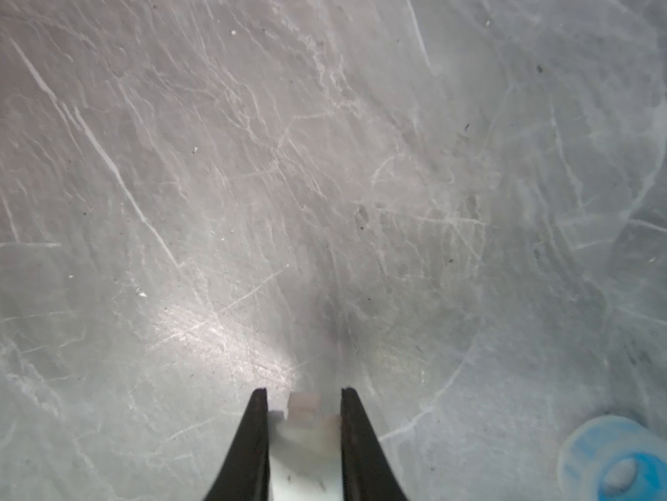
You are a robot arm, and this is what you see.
Which lies at the greater depth: the spot at pixel [269, 478] or the spot at pixel [117, 292]?
Answer: The spot at pixel [117, 292].
Depth to the spot at pixel [289, 290], please. [cm] Round it. Say it as you would aloud.
Answer: Thirteen centimetres.
From the camera's point of view, is the spot at pixel [323, 77] more than 9 centimetres away? Reply YES or NO.
Answer: YES.
Range to the spot at pixel [117, 445] in cm? Round it. Say it as you would aloud.
Answer: Fourteen centimetres.
How far into the scene is the spot at pixel [48, 433], counting from the camera in cm? Round it. Say it as you would aloud.
Answer: Thirteen centimetres.
The spot at pixel [396, 357] is how far from the camera in cm? Round it. Say it as you would aloud.
Answer: Fourteen centimetres.
